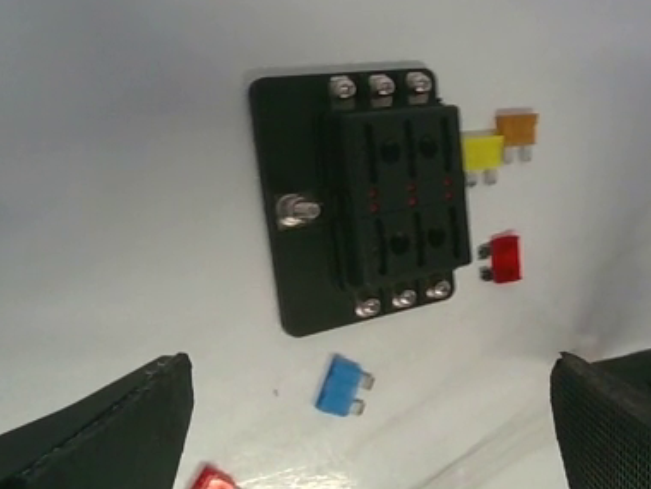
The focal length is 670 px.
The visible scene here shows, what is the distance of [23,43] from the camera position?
191mm

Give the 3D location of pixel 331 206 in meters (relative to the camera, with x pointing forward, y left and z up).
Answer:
(0.224, -0.002, 0.012)

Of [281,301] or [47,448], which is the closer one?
[47,448]

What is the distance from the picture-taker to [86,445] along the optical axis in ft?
0.33

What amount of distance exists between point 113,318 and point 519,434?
0.18 metres

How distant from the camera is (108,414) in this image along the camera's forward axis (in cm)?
11.3

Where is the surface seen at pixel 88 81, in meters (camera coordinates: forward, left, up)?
(0.199, 0.068, 0.046)

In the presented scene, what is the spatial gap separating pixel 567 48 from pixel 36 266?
0.22m

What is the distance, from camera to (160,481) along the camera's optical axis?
134 millimetres

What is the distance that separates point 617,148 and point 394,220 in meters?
0.14

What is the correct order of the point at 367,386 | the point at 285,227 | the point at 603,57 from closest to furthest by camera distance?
the point at 285,227 < the point at 367,386 < the point at 603,57

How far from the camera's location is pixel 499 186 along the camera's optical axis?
0.27 m

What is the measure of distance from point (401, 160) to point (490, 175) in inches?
2.25

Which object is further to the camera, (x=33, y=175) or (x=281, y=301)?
(x=281, y=301)

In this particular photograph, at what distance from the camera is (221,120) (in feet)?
0.71

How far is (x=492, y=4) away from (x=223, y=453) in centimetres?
19.3

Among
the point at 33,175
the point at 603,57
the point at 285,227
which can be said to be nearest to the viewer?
the point at 33,175

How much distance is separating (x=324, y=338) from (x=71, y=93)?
0.367 feet

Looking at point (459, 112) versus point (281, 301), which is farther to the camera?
point (459, 112)

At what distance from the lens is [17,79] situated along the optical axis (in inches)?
7.52

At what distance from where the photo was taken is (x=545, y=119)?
275 mm

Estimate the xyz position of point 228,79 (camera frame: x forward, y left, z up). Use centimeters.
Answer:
(21.6, 3.0, 5.1)

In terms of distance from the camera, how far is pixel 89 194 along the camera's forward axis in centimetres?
20.0
